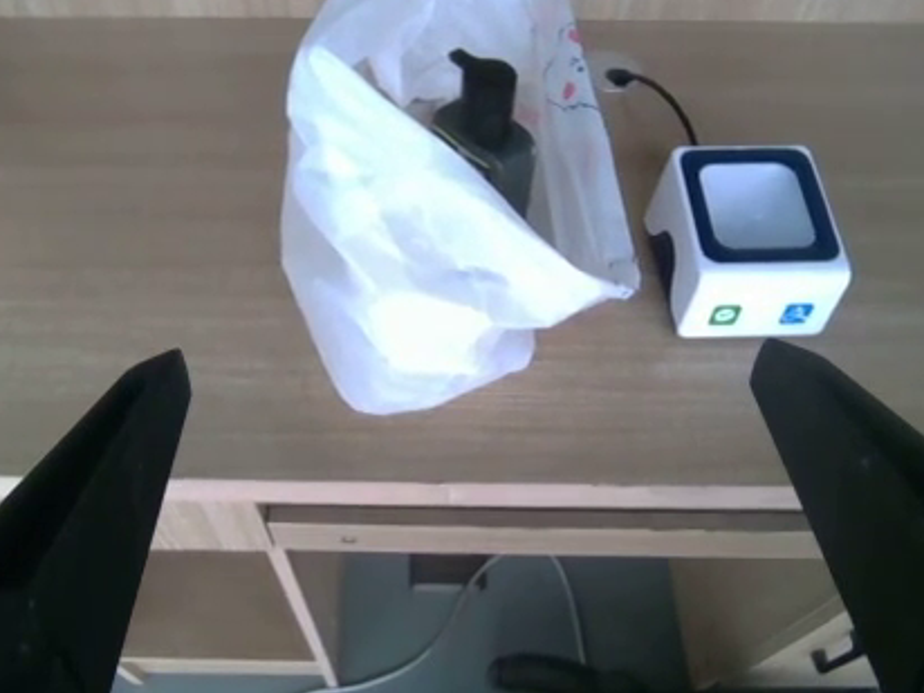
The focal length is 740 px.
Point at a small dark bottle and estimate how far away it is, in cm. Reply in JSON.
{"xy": [476, 126], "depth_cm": 42.1}
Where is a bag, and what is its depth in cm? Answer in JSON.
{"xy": [431, 283], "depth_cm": 34.2}
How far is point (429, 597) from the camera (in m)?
1.095
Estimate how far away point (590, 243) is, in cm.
44.7
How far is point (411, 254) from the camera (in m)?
0.339
